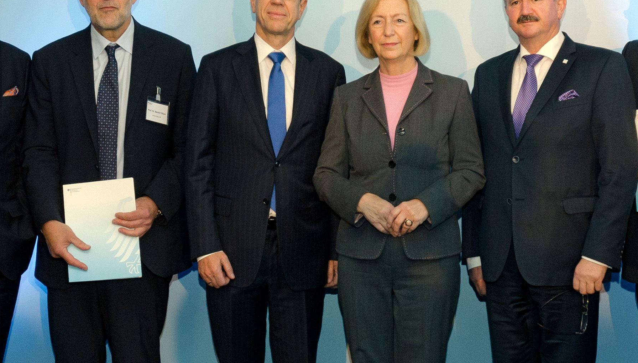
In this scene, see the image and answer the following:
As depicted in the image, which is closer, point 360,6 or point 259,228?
point 259,228

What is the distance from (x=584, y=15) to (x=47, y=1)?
2.25 meters

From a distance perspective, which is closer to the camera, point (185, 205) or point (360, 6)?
point (185, 205)

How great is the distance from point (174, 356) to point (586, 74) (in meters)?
1.94

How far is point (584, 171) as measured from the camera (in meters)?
3.26

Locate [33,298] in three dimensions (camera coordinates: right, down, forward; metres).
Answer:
(-1.22, 0.50, 3.75)

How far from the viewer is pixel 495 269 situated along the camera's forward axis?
3315 mm

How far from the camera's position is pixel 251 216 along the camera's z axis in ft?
10.6

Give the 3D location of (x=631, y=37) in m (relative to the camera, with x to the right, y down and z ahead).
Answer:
(1.28, -0.59, 4.04)

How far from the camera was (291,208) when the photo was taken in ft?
10.7

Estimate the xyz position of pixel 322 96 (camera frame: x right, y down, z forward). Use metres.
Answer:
(0.00, -0.31, 3.37)

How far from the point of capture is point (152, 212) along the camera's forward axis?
323 centimetres

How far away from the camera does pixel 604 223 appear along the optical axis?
3.17m

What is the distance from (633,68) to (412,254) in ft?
3.98

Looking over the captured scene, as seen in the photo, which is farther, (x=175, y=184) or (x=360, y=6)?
(x=360, y=6)

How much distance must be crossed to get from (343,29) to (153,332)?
1.51 m

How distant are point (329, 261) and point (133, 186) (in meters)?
0.77

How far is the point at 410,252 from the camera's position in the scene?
10.1ft

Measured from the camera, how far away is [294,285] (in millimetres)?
3285

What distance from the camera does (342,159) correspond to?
3.22 m

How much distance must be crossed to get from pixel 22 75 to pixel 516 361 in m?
2.06
